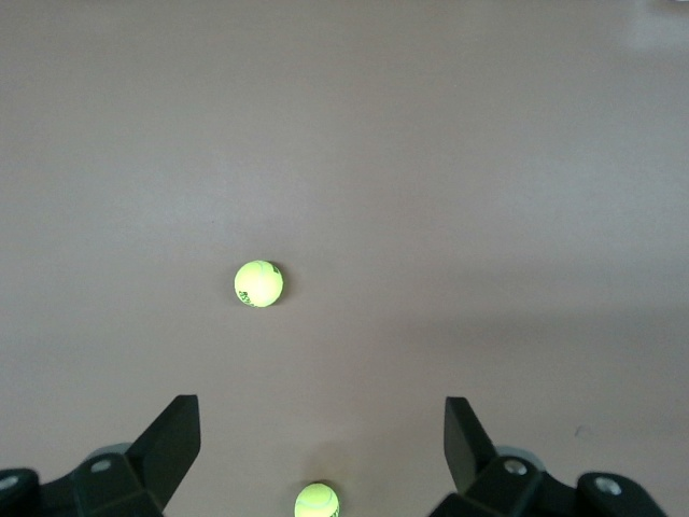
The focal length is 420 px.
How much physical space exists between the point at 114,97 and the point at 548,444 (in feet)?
2.805

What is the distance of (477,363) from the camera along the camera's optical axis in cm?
64.4

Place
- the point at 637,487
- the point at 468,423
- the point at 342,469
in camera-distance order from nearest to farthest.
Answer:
1. the point at 637,487
2. the point at 468,423
3. the point at 342,469

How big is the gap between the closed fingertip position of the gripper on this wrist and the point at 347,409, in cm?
51.6

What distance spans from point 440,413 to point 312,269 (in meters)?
0.300

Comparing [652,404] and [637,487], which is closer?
[637,487]

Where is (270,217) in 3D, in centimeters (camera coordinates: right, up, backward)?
(-11.7, 7.0, -63.2)

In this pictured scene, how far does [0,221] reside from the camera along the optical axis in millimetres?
637

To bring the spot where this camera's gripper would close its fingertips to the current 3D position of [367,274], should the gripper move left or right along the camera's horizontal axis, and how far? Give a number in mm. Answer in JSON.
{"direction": "right", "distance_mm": 40}

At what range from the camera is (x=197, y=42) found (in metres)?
0.615

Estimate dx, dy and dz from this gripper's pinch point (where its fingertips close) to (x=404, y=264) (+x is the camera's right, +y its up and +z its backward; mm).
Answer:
(96, 60, -470)

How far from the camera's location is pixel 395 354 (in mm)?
645

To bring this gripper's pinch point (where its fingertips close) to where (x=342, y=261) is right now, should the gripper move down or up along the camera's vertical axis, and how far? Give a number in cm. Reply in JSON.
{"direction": "up", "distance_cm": 6.5}

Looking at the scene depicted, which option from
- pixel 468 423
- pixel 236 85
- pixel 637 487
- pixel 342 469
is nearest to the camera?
pixel 637 487

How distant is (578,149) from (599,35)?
16.6cm

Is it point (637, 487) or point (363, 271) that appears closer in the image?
point (637, 487)

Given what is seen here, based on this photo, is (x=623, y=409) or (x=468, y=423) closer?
(x=468, y=423)

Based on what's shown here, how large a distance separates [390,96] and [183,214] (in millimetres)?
358

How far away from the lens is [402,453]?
0.657 m

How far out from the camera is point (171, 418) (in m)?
0.132

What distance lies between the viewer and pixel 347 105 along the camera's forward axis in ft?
2.029

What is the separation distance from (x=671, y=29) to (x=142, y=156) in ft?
2.629

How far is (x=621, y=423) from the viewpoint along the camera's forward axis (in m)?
0.648

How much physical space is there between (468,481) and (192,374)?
0.613 metres

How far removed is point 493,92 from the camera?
0.614m

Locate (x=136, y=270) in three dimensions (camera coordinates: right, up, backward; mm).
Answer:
(-327, -12, -641)

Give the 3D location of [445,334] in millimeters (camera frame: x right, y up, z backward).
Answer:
(150, -110, -641)
